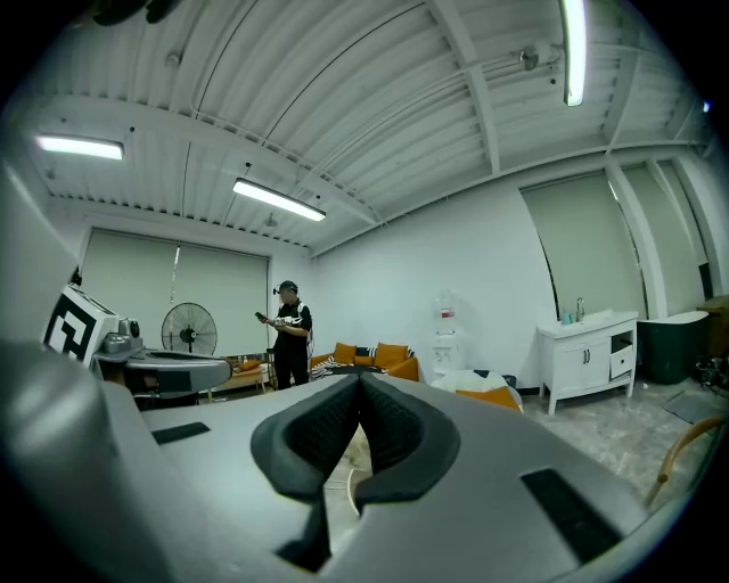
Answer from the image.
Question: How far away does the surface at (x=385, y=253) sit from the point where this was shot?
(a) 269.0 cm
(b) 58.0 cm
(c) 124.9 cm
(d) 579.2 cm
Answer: a

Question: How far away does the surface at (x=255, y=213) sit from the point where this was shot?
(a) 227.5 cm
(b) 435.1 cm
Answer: a

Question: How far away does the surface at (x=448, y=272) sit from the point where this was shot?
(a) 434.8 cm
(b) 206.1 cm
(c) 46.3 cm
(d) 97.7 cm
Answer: b

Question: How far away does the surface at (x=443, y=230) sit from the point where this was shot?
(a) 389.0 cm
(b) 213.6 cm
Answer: b

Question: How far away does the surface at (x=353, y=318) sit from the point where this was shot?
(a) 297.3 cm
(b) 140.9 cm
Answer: a

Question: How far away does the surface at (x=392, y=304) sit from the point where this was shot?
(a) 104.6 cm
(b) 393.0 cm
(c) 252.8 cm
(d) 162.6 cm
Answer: c

